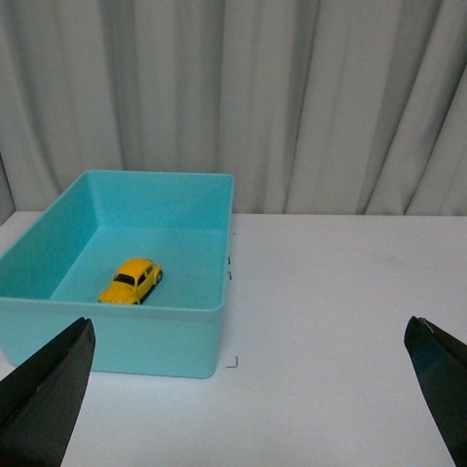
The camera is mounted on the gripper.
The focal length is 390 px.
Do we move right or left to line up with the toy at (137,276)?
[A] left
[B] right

A

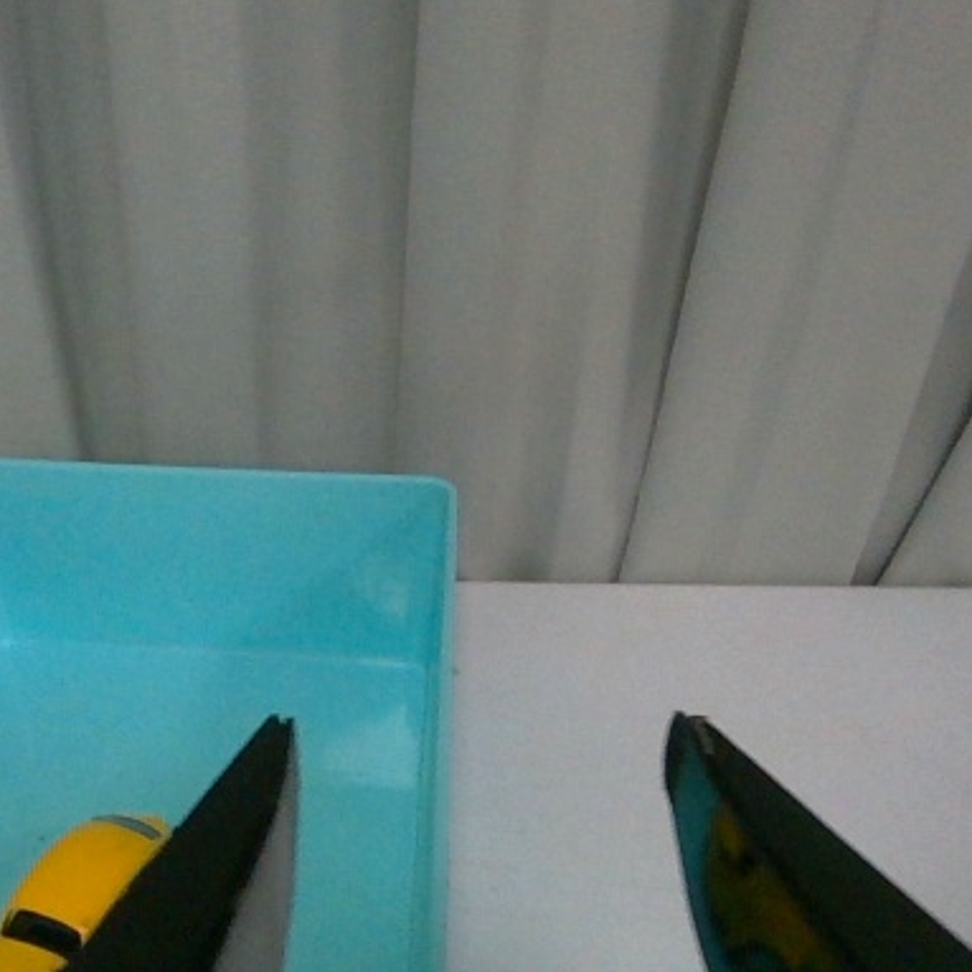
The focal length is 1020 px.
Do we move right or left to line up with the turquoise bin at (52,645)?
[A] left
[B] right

A

